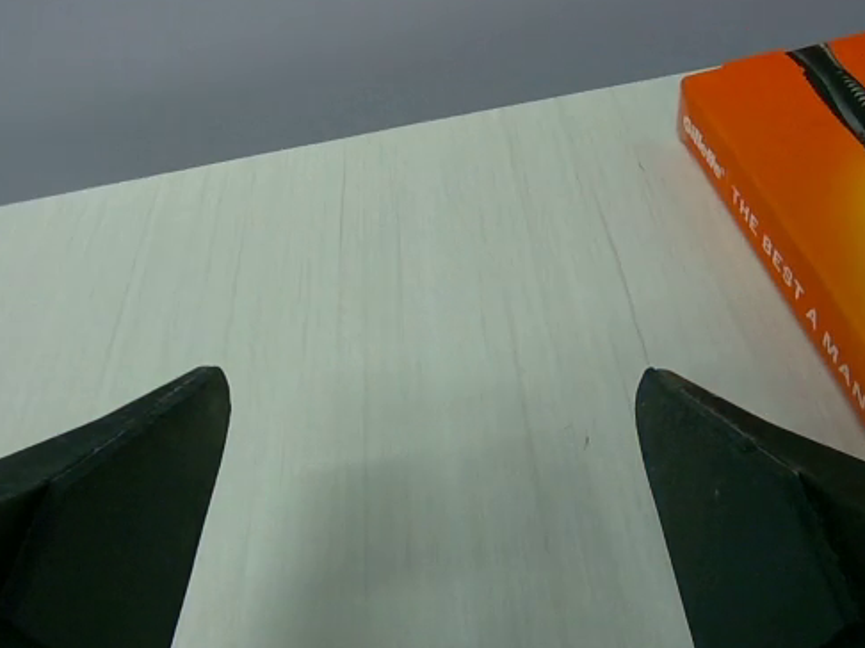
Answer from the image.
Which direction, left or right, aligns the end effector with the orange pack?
right
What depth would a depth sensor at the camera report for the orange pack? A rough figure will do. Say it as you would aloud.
one hundred ninety millimetres
